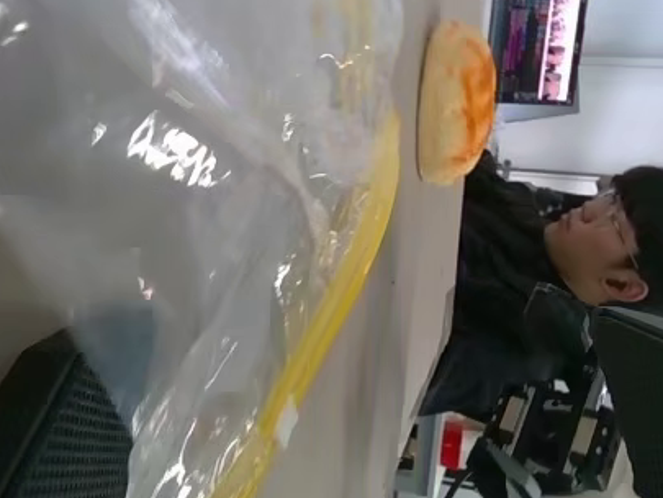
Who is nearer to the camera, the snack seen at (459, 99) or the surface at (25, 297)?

It looks like the surface at (25, 297) is nearer.

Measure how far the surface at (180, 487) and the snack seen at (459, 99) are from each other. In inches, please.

Just about 11.6 in.

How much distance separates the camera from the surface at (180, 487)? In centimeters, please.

I'd say 10.6 cm.

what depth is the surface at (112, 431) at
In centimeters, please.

8.2 cm from the camera.

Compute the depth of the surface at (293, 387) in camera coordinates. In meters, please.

Estimated at 0.151 m.

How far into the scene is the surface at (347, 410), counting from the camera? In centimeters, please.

26.5 cm or so.

